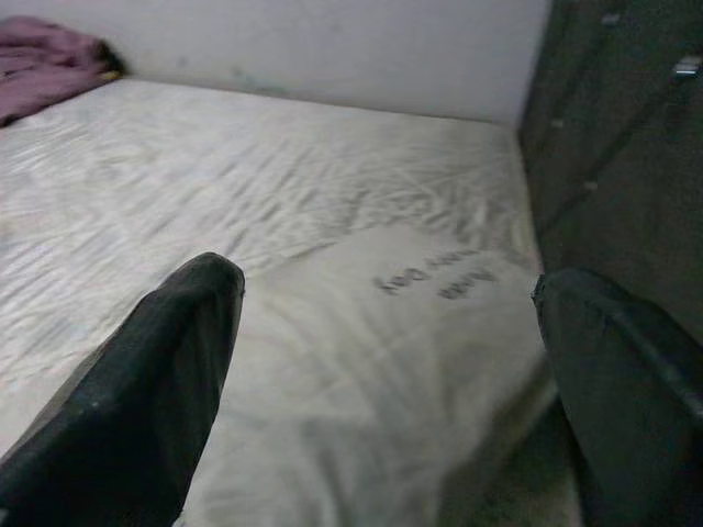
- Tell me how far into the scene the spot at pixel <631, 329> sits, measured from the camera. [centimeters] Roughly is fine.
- It's 7 cm away.
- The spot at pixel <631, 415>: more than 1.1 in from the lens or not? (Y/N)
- Y
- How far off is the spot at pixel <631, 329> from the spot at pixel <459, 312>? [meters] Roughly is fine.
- About 0.37 m.
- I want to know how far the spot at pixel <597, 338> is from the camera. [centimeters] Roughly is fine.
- The spot at pixel <597, 338> sits about 8 cm away.
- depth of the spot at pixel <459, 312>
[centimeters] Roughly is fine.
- The depth is 43 cm.
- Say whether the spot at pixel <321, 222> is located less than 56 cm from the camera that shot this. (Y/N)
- N
